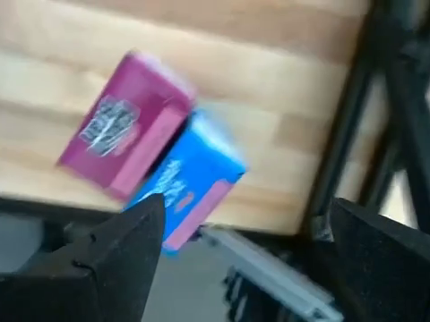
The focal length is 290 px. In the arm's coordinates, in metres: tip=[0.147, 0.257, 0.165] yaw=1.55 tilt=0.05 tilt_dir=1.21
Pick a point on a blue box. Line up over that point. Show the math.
Blue box: at (190, 193)
Where the gripper would land: (236, 155)
Offset right in the picture: about -0.027 m
Offset up in the picture: about -0.019 m
Picture right, in the arm's axes = (cos(yaw), sin(yaw)) = (cos(1.55), sin(1.55)) = (0.021, 1.000)
Picture up, in the arm's axes = (-sin(yaw), cos(yaw)) = (-1.000, 0.021)
Move = offset right * picture right + offset up * picture up = -0.027 * (0.021, 1.000) + (-0.019) * (-1.000, 0.021) = (0.018, -0.027) m
Goal = tip + move = (0.147, 0.257) + (0.018, -0.027) = (0.165, 0.230) m
Distance to move = sqrt(0.018^2 + (-0.027)^2) = 0.032 m
Lined up before the move (within 0.02 m)? 0.032 >= 0.02, so no
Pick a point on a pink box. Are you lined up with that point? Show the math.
Pink box: at (124, 125)
Where the gripper would land: (236, 155)
Offset right in the picture: about -0.059 m
Offset up in the picture: about 0.020 m
Picture right, in the arm's axes = (cos(yaw), sin(yaw)) = (cos(1.55), sin(1.55)) = (0.021, 1.000)
Picture up, in the arm's axes = (-sin(yaw), cos(yaw)) = (-1.000, 0.021)
Move = offset right * picture right + offset up * picture up = -0.059 * (0.021, 1.000) + 0.020 * (-1.000, 0.021) = (-0.021, -0.059) m
Goal = tip + move = (0.147, 0.257) + (-0.021, -0.059) = (0.126, 0.198) m
Distance to move = sqrt((-0.021)^2 + (-0.059)^2) = 0.063 m
Lined up (within 0.02 m)? 0.063 >= 0.02, so no
